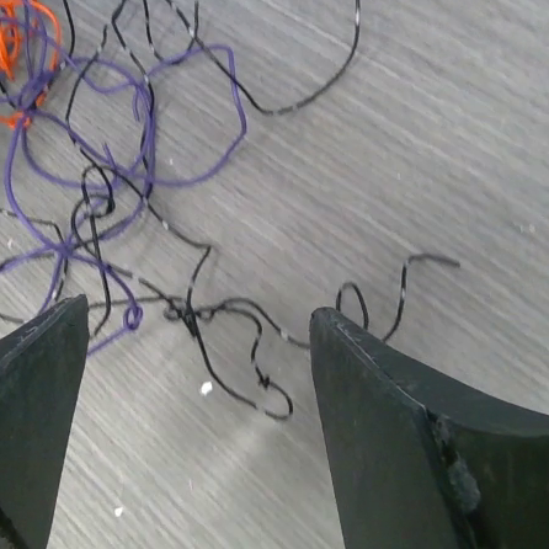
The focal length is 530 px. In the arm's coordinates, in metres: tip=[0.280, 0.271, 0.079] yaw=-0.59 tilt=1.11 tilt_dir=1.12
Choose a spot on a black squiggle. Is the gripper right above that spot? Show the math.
Black squiggle: at (191, 318)
Spot straight below the gripper: (245, 330)
Error right in the image ≈ -0.023 m
Error up in the image ≈ 0.005 m
Image right, in the arm's axes = (cos(yaw), sin(yaw)) = (cos(-0.59), sin(-0.59)) = (0.831, -0.556)
Image up, in the arm's axes = (-sin(yaw), cos(yaw)) = (0.556, 0.831)
Move = error right · image right + error up · image up = -0.023 · (0.831, -0.556) + 0.005 · (0.556, 0.831) = (-0.016, 0.017) m
New position = tip + move = (0.280, 0.271) + (-0.016, 0.017) = (0.264, 0.288) m
Length of the move = √((-0.016)² + 0.017²) = 0.023 m
Lined up (within 0.02 m)? 0.023 ≥ 0.02, so no
